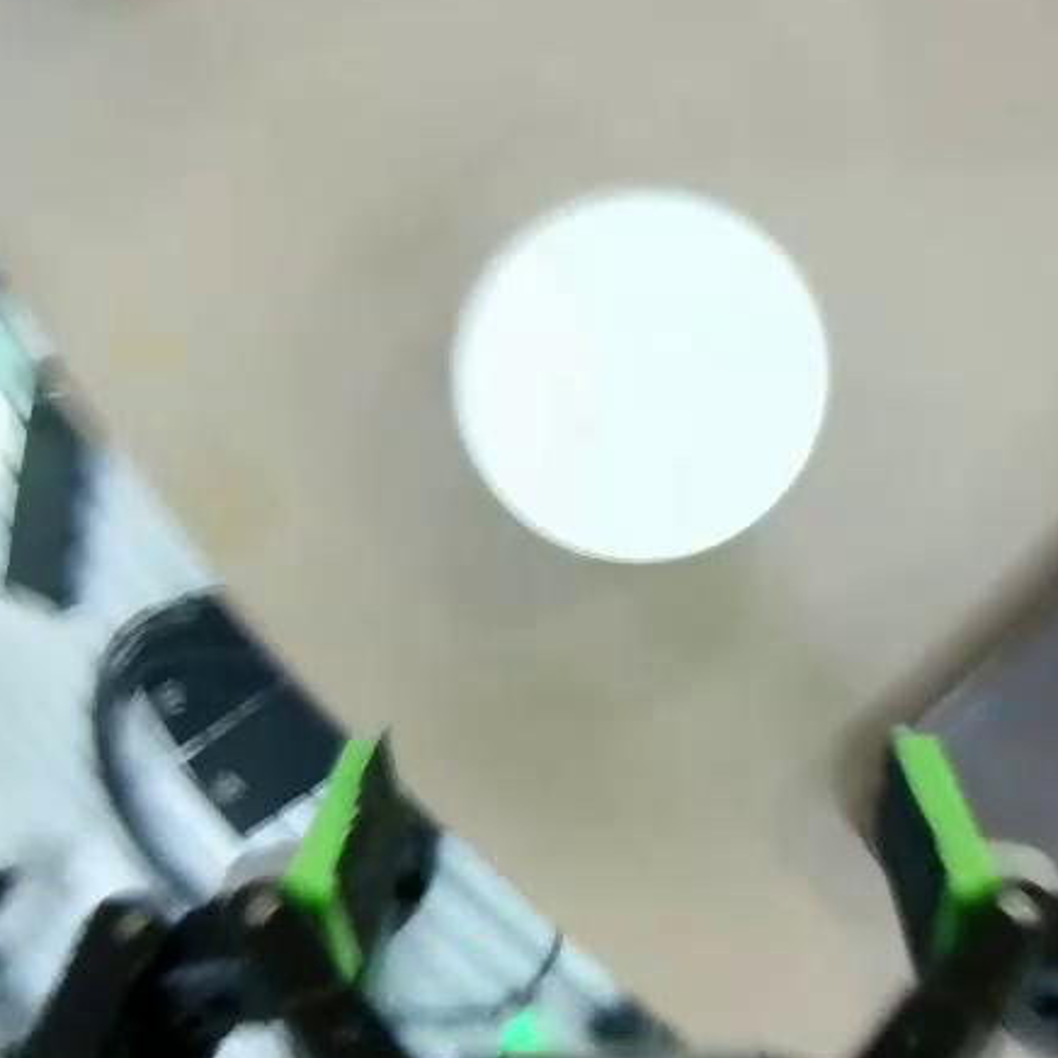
Could a parallel gripper set to 2 inches close around the round white bowl? Answer in JSON.
=> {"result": false}
Which is the far one, the round white bowl or the bare tan table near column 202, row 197? Answer in JSON.
=> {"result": "bare tan table"}
Distance between the bare tan table and the round white bowl near column 641, row 374 please
[inches] Answer in JSON.
=> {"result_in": 8.0}
